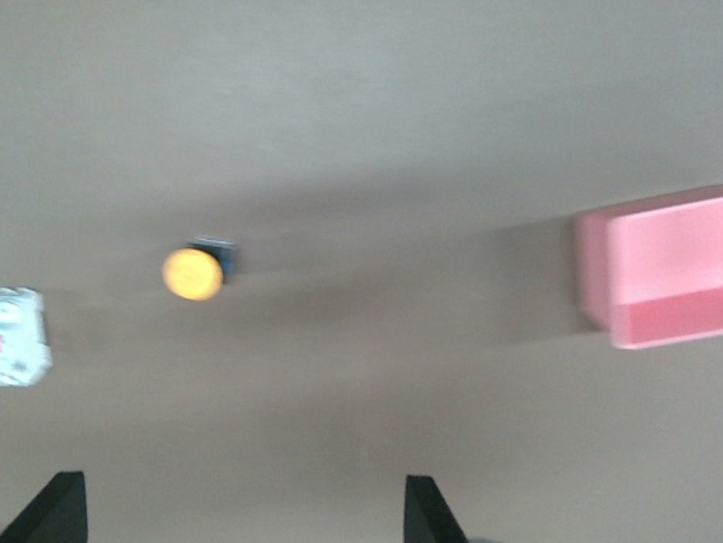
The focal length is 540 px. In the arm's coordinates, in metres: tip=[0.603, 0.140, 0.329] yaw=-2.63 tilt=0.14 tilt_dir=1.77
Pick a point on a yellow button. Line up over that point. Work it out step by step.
Yellow button: at (194, 275)
Going straight down, the gripper lands at: (287, 263)
Gap right in the picture ~ -0.068 m
Gap up in the picture ~ 0.007 m, after correcting for the viewing angle (in raw pixels, the point is below the landing spot)
Picture right, in the arm's axes = (cos(yaw), sin(yaw)) = (cos(-2.63), sin(-2.63)) = (-0.872, -0.490)
Picture up, in the arm's axes = (-sin(yaw), cos(yaw)) = (0.490, -0.872)
Move = gap right * picture right + gap up * picture up = -0.068 * (-0.872, -0.490) + 0.007 * (0.490, -0.872) = (0.063, 0.027) m
Target = tip + move = (0.603, 0.140) + (0.063, 0.027) = (0.666, 0.167) m
Length of the move = sqrt(0.063**2 + 0.027**2) = 0.069 m
Lined up before moving (within 0.02 m)? 0.069 >= 0.02, so no
